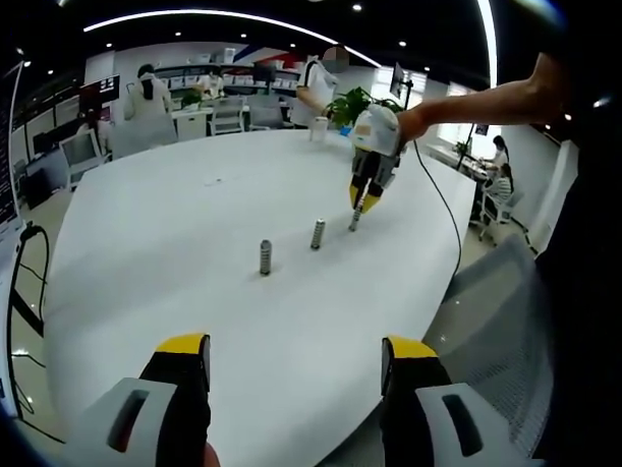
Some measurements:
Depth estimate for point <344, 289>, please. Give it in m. 0.309
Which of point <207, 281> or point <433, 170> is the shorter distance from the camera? point <207, 281>
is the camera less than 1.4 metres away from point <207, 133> No.
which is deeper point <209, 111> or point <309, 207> point <209, 111>
